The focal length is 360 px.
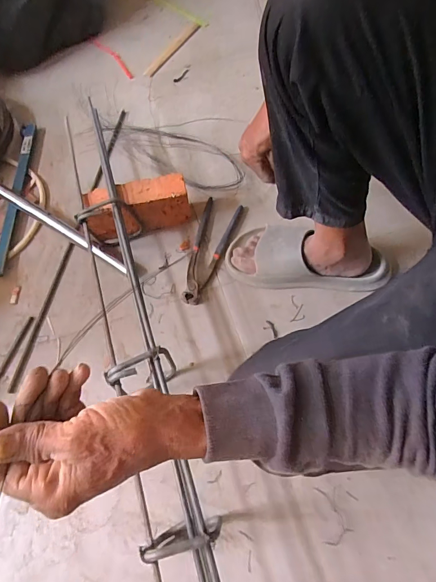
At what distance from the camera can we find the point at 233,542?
1.724 feet

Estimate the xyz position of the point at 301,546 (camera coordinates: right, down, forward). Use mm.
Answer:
(109, 334, 525)

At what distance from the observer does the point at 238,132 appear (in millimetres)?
776

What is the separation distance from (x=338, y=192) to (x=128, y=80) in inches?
27.36

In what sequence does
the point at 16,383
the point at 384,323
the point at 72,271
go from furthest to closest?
the point at 72,271, the point at 16,383, the point at 384,323

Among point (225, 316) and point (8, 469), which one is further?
point (225, 316)

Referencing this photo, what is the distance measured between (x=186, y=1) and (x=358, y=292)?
991mm

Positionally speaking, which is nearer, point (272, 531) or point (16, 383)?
point (272, 531)

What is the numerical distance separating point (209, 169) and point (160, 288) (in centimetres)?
27.8

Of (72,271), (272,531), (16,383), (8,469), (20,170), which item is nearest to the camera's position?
(8,469)

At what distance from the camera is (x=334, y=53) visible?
0.283 metres

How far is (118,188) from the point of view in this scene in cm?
61.5

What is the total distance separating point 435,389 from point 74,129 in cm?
81.4

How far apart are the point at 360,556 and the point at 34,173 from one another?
86.8 cm

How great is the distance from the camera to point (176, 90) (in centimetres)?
85.6

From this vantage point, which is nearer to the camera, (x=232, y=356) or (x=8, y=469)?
(x=8, y=469)

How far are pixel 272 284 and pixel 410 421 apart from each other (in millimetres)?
374

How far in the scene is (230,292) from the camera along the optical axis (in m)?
0.649

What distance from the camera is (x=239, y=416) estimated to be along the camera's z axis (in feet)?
0.922

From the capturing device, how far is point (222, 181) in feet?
2.359

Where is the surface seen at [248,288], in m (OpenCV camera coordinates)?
(0.054, -0.007, 0.645)

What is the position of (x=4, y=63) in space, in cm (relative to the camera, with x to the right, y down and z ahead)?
(-60.8, -64.8, 94.4)

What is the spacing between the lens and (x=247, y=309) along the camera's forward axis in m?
0.640
